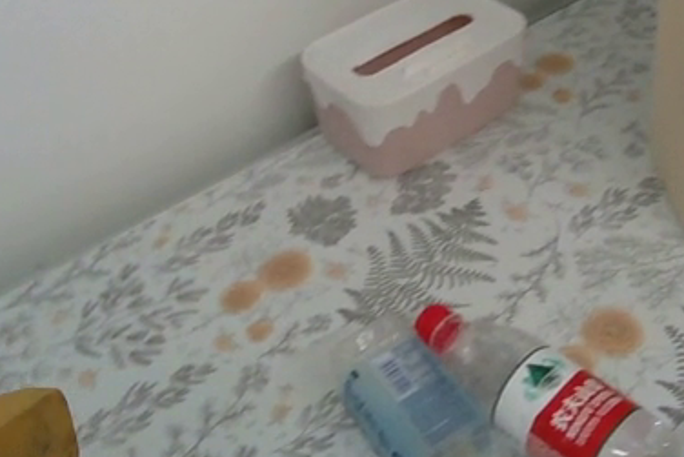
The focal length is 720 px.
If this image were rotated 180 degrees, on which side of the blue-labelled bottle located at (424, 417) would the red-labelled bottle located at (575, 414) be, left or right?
left
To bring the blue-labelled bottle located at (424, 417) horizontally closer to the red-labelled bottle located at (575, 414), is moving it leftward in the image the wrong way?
yes
